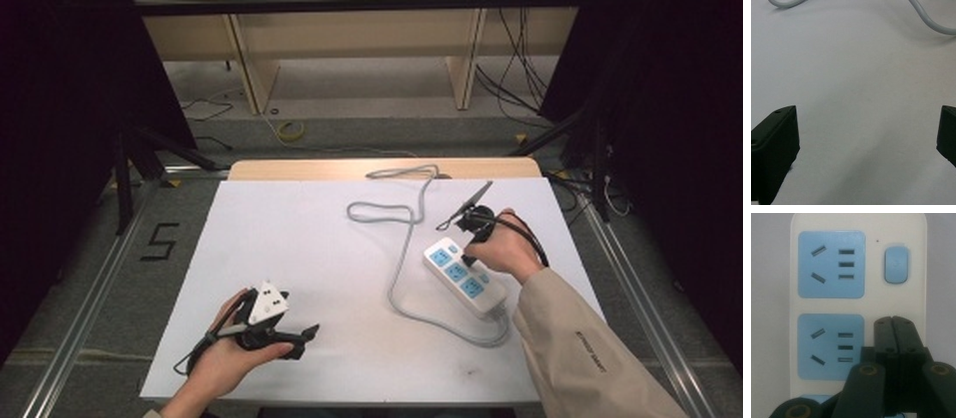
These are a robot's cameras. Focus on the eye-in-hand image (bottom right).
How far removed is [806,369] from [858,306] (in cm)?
4.2

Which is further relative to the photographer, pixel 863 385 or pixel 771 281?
pixel 771 281

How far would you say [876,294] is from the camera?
0.11 m

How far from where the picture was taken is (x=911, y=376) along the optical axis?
7.5 cm

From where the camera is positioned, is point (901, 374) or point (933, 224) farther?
point (933, 224)

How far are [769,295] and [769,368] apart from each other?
47mm

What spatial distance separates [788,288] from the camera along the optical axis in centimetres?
14.5

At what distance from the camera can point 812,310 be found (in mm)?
114

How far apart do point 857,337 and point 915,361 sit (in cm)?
4.3

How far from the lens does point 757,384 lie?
149 mm

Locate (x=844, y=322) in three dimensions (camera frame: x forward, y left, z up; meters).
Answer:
(0.112, 0.004, -0.003)

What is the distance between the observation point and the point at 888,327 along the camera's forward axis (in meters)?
0.09

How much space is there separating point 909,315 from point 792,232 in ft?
0.24

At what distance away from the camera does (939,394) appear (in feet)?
0.19

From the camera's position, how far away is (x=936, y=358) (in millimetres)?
134

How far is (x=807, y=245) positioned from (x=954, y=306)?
93mm

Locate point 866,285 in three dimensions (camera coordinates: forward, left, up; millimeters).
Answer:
(110, -7, 15)

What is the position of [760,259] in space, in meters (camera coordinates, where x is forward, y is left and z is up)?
(0.147, 0.060, 0.036)

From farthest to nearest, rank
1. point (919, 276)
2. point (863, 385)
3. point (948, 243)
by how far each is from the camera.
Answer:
point (948, 243)
point (919, 276)
point (863, 385)

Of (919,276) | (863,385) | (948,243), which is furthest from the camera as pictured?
(948,243)

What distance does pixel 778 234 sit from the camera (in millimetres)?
145

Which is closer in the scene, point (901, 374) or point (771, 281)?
point (901, 374)
